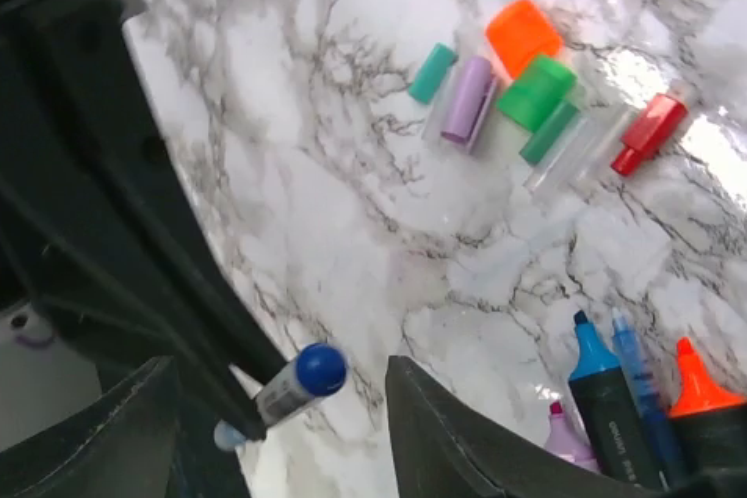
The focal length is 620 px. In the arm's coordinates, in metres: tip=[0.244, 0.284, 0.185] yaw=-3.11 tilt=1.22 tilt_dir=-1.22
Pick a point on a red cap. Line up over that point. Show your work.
Red cap: at (663, 115)
Spot straight below the gripper: (285, 371)
Error right in the picture ≈ 0.066 m
Error up in the picture ≈ 0.106 m
Picture right, in the arm's axes = (cos(yaw), sin(yaw)) = (cos(-3.11), sin(-3.11)) = (-1.000, -0.032)
Picture up, in the arm's axes = (-sin(yaw), cos(yaw)) = (0.032, -1.000)
Move = error right × picture right + error up × picture up = 0.066 × (-1.000, -0.032) + 0.106 × (0.032, -1.000) = (-0.063, -0.108) m
Target = tip + move = (0.244, 0.284) + (-0.063, -0.108) = (0.181, 0.176) m
Distance to move = √((-0.063)² + (-0.108)²) = 0.125 m
Lined up already (within 0.02 m)? 0.125 ≥ 0.02, so no
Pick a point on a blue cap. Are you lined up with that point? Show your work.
Blue cap: at (321, 368)
Spot straight below the gripper: (285, 371)
Error right in the picture ≈ 0.019 m
Error up in the picture ≈ -0.002 m
Picture right, in the arm's axes = (cos(yaw), sin(yaw)) = (cos(-3.11), sin(-3.11)) = (-1.000, -0.032)
Picture up, in the arm's axes = (-sin(yaw), cos(yaw)) = (0.032, -1.000)
Move = error right × picture right + error up × picture up = 0.019 × (-1.000, -0.032) + (-0.002) × (0.032, -1.000) = (-0.019, 0.001) m
Target = tip + move = (0.244, 0.284) + (-0.019, 0.001) = (0.225, 0.285) m
Distance to move = √((-0.019)² + 0.001²) = 0.019 m
Lined up (within 0.02 m)? 0.019 < 0.02, so yes
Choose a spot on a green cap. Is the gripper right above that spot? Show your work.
Green cap: at (530, 99)
Spot straight below the gripper: (285, 371)
Error right in the picture ≈ 0.015 m
Error up in the picture ≈ 0.132 m
Picture right, in the arm's axes = (cos(yaw), sin(yaw)) = (cos(-3.11), sin(-3.11)) = (-1.000, -0.032)
Picture up, in the arm's axes = (-sin(yaw), cos(yaw)) = (0.032, -1.000)
Move = error right × picture right + error up × picture up = 0.015 × (-1.000, -0.032) + 0.132 × (0.032, -1.000) = (-0.011, -0.132) m
Target = tip + move = (0.244, 0.284) + (-0.011, -0.132) = (0.233, 0.152) m
Distance to move = √((-0.011)² + (-0.132)²) = 0.132 m
Lined up (within 0.02 m)? 0.132 ≥ 0.02, so no
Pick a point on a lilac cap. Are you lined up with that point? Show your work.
Lilac cap: at (475, 83)
Spot straight below the gripper: (285, 371)
Error right in the picture ≈ -0.008 m (as if seen from straight overhead; perspective puts the point's pixel right of the landing spot)
Error up in the picture ≈ 0.147 m
Picture right, in the arm's axes = (cos(yaw), sin(yaw)) = (cos(-3.11), sin(-3.11)) = (-1.000, -0.032)
Picture up, in the arm's axes = (-sin(yaw), cos(yaw)) = (0.032, -1.000)
Move = error right × picture right + error up × picture up = -0.008 × (-1.000, -0.032) + 0.147 × (0.032, -1.000) = (0.013, -0.147) m
Target = tip + move = (0.244, 0.284) + (0.013, -0.147) = (0.257, 0.137) m
Distance to move = √(0.013² + (-0.147)²) = 0.148 m
Lined up (within 0.02 m)? 0.148 ≥ 0.02, so no
